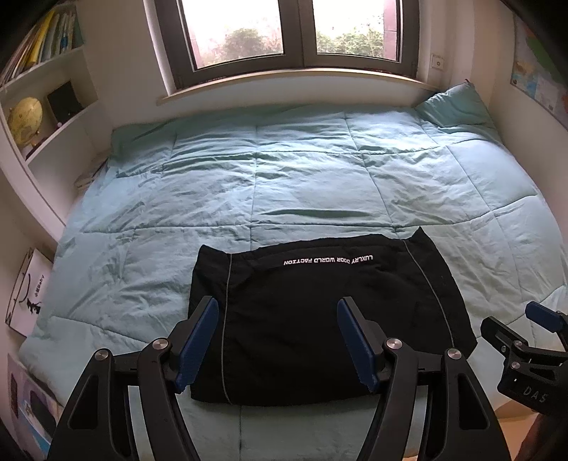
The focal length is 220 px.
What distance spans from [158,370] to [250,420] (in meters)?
0.345

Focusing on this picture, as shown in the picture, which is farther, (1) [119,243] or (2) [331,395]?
(1) [119,243]

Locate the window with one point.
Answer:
[284,35]

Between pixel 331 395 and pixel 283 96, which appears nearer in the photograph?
pixel 331 395

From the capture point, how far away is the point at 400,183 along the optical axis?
0.642 meters

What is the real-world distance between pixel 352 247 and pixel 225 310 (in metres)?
0.291

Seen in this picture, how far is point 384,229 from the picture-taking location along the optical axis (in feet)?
1.806

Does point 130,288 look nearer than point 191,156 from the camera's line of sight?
Yes

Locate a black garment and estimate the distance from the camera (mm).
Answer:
[319, 319], 354 mm

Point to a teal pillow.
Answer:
(454, 106)

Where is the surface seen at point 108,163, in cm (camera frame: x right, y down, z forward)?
(-92.5, -40.2, 84.0)

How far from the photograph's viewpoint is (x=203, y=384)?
0.295 m

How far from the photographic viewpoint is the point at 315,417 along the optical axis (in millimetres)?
277

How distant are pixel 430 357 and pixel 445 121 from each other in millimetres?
1176

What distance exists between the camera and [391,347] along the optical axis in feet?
0.236

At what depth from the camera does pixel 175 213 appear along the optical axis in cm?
61.1

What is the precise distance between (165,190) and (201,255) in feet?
1.248

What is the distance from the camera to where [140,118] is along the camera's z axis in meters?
0.875

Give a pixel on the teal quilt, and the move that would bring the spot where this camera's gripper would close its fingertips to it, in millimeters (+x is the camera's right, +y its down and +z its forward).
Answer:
(284, 177), offset (9, -235, 564)

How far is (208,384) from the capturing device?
0.295 m

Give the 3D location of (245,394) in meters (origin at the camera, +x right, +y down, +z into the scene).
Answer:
(-0.058, 0.255, 0.285)
